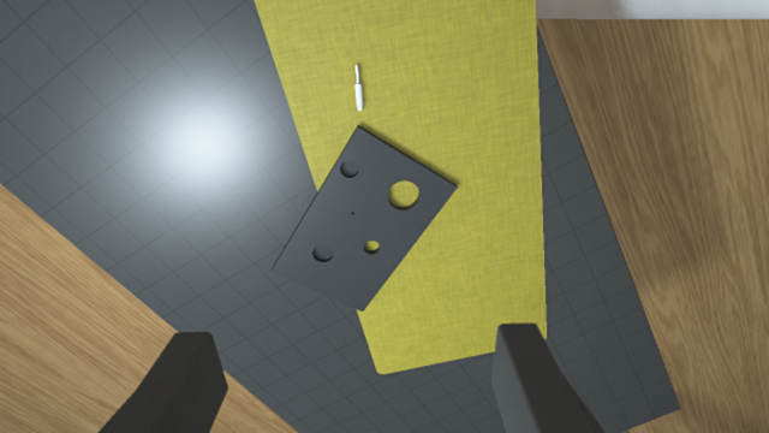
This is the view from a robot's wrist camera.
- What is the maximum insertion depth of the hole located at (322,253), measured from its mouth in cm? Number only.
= 0.7
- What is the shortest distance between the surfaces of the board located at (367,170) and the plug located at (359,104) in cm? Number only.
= 1.6
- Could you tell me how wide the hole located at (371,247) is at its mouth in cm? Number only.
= 2.0
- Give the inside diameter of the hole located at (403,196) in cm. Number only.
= 3.7
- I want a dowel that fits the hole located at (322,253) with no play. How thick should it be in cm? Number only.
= 2.6
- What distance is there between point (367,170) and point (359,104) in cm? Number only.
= 7.1
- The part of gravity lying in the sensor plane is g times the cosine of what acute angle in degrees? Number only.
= 63
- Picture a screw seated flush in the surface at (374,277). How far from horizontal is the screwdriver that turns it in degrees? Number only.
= 90
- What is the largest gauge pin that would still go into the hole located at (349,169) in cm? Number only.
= 2.1
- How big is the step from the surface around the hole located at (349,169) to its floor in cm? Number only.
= 0.7
